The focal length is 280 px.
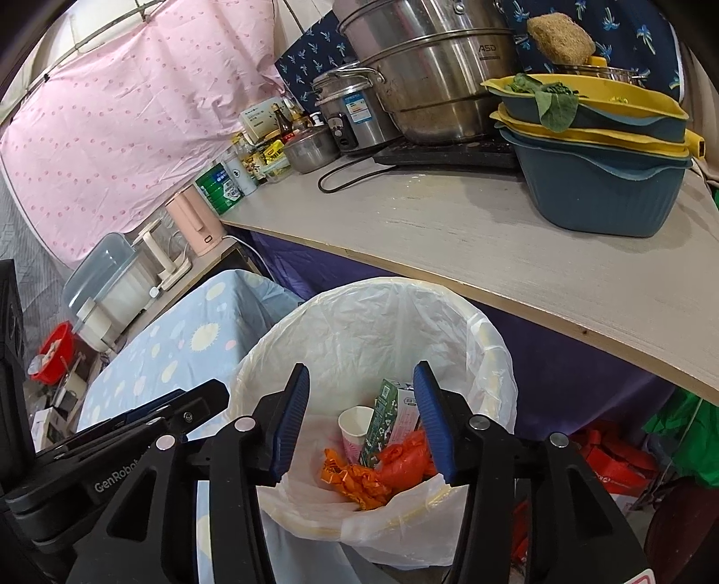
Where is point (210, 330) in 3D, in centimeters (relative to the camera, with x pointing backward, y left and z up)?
(-41.5, 25.2, -4.7)

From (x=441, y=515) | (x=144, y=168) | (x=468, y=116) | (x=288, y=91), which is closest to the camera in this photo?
(x=441, y=515)

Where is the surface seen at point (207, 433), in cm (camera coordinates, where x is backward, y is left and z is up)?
(-26.6, 18.1, -15.5)

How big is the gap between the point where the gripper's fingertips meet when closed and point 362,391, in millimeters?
281

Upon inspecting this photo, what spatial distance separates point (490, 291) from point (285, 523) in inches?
9.16

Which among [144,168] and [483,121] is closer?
[483,121]

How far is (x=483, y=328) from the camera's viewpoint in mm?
195

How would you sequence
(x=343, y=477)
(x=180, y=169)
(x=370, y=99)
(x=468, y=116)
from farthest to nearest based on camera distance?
(x=180, y=169)
(x=370, y=99)
(x=468, y=116)
(x=343, y=477)

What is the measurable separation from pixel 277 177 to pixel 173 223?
430 mm

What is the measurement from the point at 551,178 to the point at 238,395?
35.9 cm

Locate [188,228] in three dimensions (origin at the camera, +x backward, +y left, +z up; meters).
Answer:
(-0.805, 0.594, 0.253)

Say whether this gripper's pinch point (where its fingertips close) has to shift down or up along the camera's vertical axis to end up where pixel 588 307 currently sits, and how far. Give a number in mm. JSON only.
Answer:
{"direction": "up", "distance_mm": 32}

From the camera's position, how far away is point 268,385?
0.288 meters

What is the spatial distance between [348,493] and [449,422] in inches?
9.48

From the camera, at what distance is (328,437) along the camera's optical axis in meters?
0.342

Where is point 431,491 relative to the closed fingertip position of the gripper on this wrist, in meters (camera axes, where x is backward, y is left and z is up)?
(-0.004, -0.040, -0.075)

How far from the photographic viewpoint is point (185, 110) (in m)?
0.762

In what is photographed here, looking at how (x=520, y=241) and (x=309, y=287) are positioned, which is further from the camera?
(x=309, y=287)

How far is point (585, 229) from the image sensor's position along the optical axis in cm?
19.9

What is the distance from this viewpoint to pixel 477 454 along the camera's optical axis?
2.58 inches

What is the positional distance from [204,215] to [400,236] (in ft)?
2.641

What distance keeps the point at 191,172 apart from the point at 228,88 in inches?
16.34

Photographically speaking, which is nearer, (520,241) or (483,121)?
(520,241)

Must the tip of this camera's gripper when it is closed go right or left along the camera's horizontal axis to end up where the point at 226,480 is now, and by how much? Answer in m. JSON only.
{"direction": "left", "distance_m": 0.034}

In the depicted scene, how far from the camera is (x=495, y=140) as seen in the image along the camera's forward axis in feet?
1.062

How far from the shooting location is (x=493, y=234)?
0.255 metres

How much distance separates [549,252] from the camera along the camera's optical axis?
20.9 centimetres
